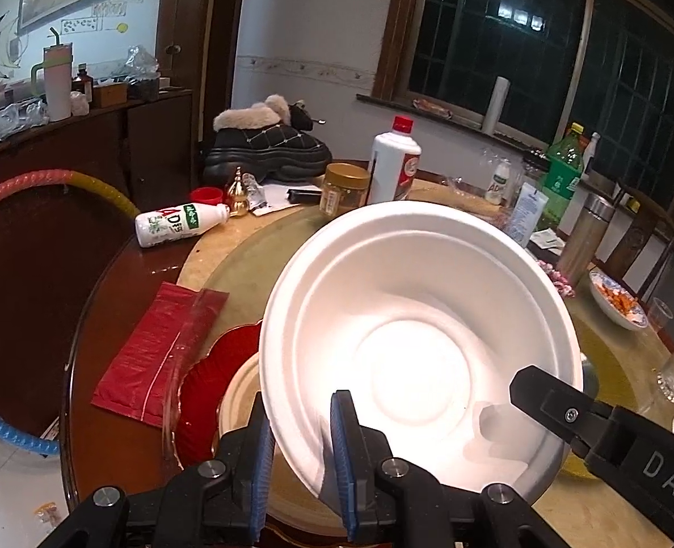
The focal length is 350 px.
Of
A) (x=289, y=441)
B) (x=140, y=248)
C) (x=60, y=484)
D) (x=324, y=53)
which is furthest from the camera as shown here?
(x=324, y=53)

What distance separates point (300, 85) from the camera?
167.1 cm

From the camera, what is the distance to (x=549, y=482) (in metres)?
0.098

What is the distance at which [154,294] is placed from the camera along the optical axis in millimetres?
391

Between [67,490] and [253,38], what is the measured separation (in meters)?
2.074

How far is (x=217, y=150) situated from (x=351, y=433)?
0.631m

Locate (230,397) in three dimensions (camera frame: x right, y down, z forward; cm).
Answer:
(-6.5, 7.5, 19.9)

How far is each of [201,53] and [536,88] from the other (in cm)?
162.7

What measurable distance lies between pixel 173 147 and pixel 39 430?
1.264 m

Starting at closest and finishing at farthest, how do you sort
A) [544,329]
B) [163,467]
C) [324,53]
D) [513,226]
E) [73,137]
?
[544,329], [163,467], [513,226], [73,137], [324,53]

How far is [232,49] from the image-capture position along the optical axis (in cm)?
141.9

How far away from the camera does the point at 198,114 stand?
56.42 inches

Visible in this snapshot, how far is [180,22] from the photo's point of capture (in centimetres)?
116.2

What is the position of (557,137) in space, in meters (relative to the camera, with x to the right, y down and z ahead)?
(1.137, -0.720, 1.434)

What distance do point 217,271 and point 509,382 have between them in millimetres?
374

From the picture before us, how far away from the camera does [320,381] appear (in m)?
0.132

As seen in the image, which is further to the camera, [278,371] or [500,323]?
[500,323]

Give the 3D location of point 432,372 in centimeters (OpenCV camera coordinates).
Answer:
(4.6, 4.5, 15.6)

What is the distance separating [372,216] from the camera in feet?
0.469

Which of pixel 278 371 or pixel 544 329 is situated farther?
pixel 544 329

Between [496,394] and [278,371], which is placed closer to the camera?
[278,371]

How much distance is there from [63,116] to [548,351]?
1287mm

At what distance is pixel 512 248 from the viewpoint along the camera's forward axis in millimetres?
145
